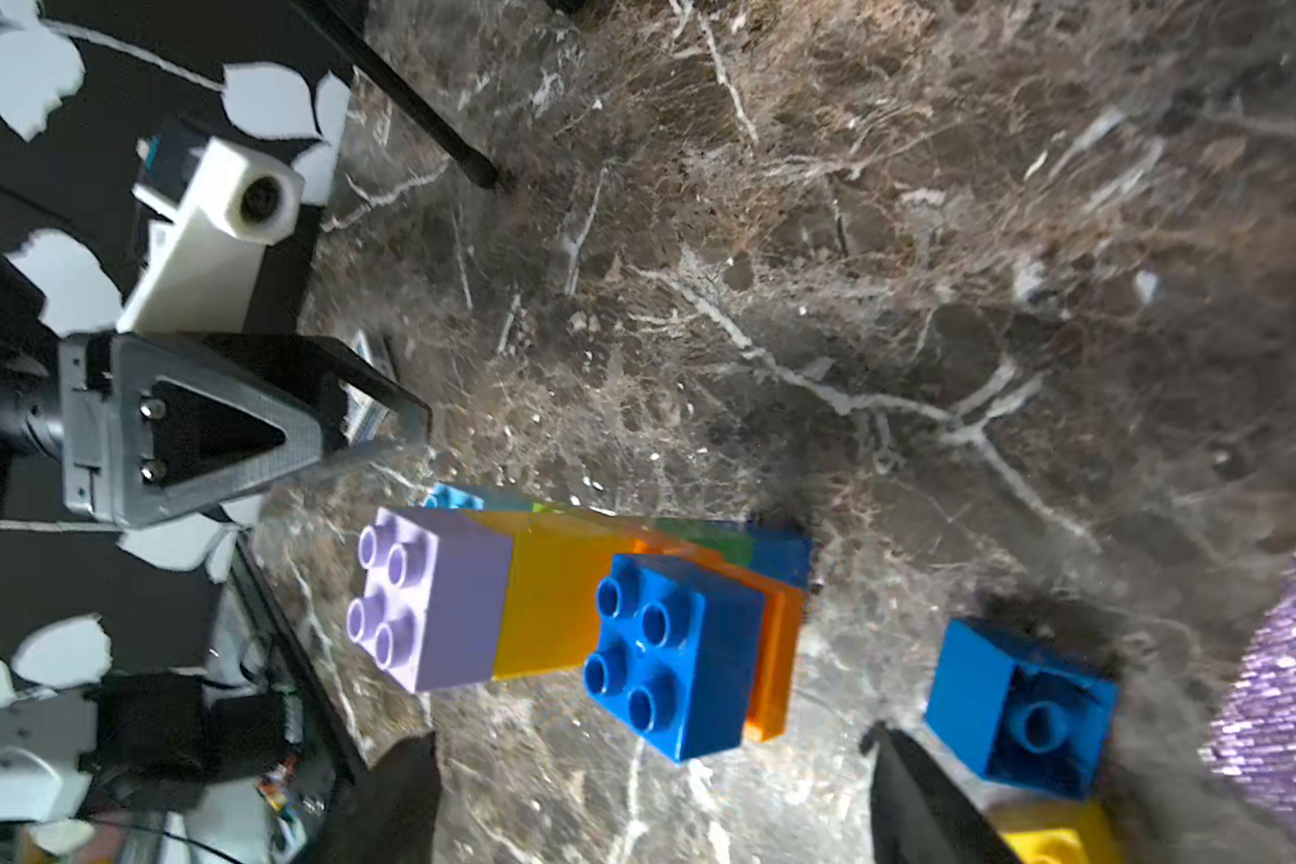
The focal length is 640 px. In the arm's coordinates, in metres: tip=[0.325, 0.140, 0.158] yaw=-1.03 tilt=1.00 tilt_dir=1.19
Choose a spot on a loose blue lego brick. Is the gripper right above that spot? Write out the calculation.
Loose blue lego brick: pixel (1021, 715)
Where the gripper would land: (948, 684)
Gap right in the image ≈ 0.019 m
Gap up in the image ≈ -0.005 m
Image right, in the arm's axes = (cos(yaw), sin(yaw)) = (cos(-1.03), sin(-1.03)) = (0.515, -0.857)
Image up, in the arm's axes = (-sin(yaw), cos(yaw)) = (0.857, 0.515)
Move = gap right × image right + gap up × image up = 0.019 × (0.515, -0.857) + (-0.005) × (0.857, 0.515) = (0.006, -0.019) m
Goal = tip + move = (0.325, 0.140) + (0.006, -0.019) = (0.331, 0.121) m
Distance to move = √(0.006² + (-0.019)²) = 0.01992 m
Lined up (within 0.02 m)? 0.01992 < 0.02, so yes
